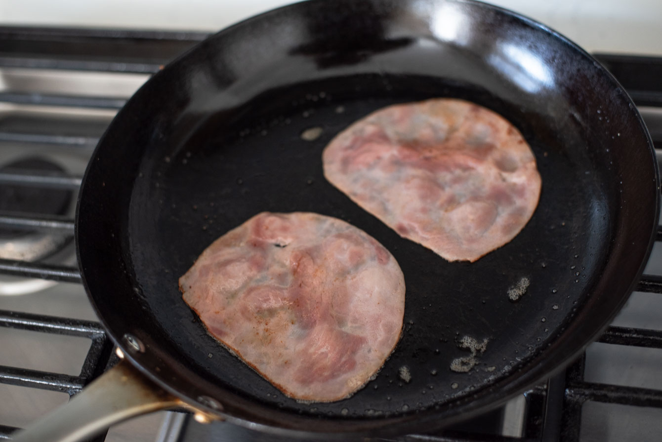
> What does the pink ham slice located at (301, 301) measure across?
It's about 10.2 cm across.
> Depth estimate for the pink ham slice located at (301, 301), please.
It's about 38.2 cm away.
